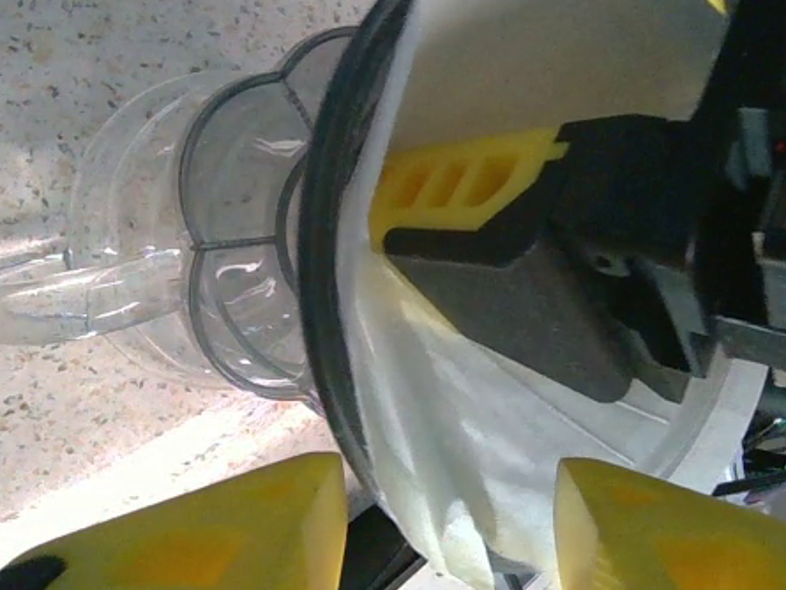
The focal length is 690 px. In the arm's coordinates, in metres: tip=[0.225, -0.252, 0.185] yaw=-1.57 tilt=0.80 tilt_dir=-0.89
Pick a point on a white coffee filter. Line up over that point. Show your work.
White coffee filter: pixel (546, 11)
Where the gripper would land: (425, 481)
Offset right in the image ≈ 0.021 m
Offset up in the image ≈ 0.070 m
Image right, in the arm's axes = (cos(yaw), sin(yaw)) = (cos(-1.57), sin(-1.57)) = (0.001, -1.000)
Image up, in the arm's axes = (-sin(yaw), cos(yaw)) = (1.000, 0.001)
Move = offset right × image right + offset up × image up = 0.021 × (0.001, -1.000) + 0.070 × (1.000, 0.001) = (0.070, -0.021) m
New position = tip + move = (0.225, -0.252) + (0.070, -0.021) = (0.295, -0.273) m
Length of the move = √(0.070² + (-0.021)²) = 0.073 m
Lined up before the move (within 0.02 m)? 0.073 ≥ 0.02, so no
